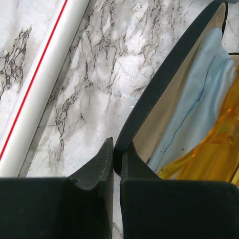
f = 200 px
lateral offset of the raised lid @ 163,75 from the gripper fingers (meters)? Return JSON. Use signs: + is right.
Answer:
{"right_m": 0.028}
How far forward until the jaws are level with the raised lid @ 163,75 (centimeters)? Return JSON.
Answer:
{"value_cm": 2.1}
